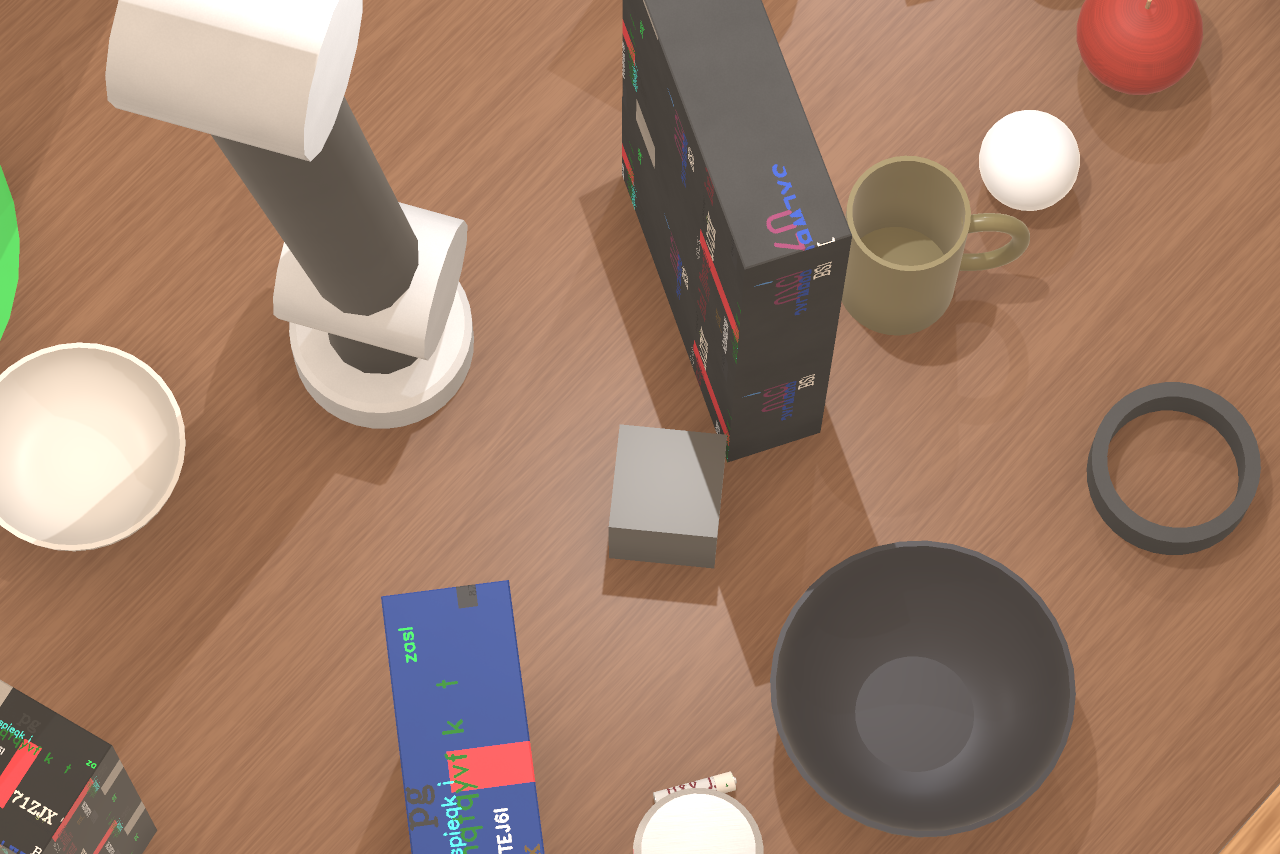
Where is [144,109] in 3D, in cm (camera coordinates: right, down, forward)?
(-20.0, -12.8, 152.0)

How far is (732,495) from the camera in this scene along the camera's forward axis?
6.849 ft

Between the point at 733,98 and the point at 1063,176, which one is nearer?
the point at 733,98

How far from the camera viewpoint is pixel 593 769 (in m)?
2.037

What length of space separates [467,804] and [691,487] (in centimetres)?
32.7

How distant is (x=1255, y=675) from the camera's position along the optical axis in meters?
2.056

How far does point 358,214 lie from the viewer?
1.767m

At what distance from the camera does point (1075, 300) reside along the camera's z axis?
212.6 centimetres

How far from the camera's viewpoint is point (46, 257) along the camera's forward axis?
83.87 inches

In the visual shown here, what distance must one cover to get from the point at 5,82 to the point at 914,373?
1.798 ft

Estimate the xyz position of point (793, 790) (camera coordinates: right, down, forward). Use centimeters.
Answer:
(8.3, 19.6, 203.4)

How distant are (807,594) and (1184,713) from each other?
8.75 inches

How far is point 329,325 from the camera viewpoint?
6.520 ft

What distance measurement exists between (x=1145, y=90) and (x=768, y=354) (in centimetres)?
33.0

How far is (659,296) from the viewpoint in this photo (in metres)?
2.125

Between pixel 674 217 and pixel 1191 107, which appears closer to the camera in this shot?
pixel 674 217
